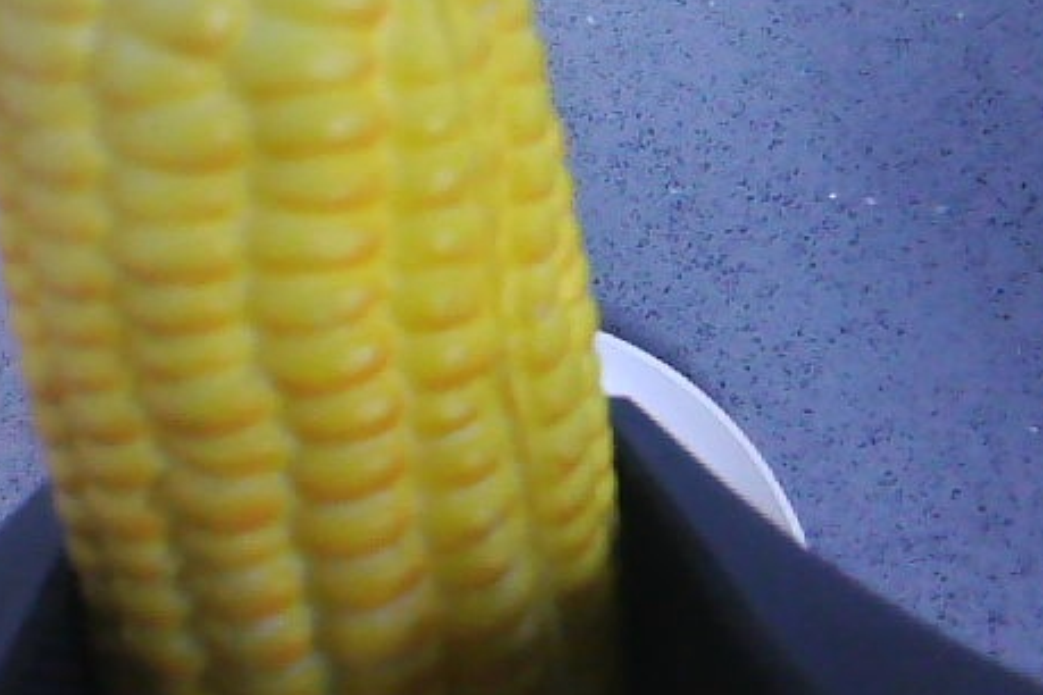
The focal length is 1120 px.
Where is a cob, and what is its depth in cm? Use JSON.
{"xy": [282, 189], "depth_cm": 7.5}
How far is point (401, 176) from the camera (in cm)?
7.8
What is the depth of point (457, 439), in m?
0.083
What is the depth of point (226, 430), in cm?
7.9
